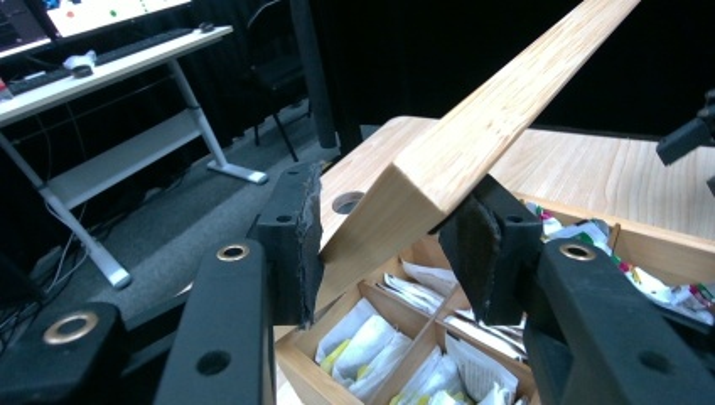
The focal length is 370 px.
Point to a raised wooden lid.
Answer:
[496, 108]

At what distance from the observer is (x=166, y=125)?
73.62 inches

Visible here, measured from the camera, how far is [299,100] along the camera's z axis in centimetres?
255.7

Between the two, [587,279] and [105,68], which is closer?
[587,279]

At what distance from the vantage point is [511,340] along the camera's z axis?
223 mm

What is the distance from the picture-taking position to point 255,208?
1752mm

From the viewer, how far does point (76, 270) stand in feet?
5.373

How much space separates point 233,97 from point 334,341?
224.1cm

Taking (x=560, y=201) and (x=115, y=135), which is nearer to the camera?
(x=560, y=201)

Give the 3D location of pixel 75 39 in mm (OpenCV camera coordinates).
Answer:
(-1192, -689, 1532)

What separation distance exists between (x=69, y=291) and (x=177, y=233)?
18.59 inches

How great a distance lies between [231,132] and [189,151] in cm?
27.8

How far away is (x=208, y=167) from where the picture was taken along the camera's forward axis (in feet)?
7.010

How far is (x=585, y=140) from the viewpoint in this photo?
48.8 centimetres

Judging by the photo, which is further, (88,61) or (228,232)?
(228,232)

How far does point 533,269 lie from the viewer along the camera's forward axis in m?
0.077

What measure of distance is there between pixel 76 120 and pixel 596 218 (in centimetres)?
200.8

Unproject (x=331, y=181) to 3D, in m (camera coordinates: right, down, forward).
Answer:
(-0.039, -0.032, 0.542)
